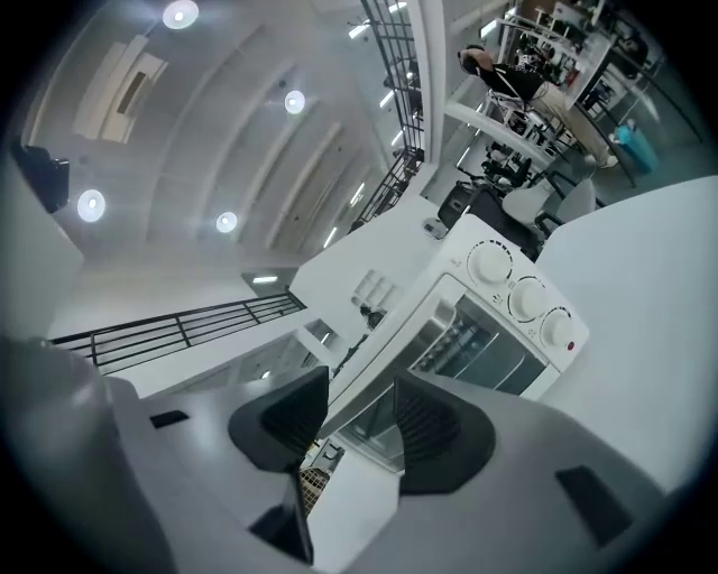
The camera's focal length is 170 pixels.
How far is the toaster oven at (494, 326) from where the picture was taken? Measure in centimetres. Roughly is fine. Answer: About 17 centimetres.
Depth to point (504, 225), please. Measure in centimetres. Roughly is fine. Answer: About 96 centimetres.
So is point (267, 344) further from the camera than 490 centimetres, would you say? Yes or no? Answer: No.
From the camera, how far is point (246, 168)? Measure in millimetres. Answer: About 3120 millimetres.
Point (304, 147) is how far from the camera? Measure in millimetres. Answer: About 3610 millimetres.
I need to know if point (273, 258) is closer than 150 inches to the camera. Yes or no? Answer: No.
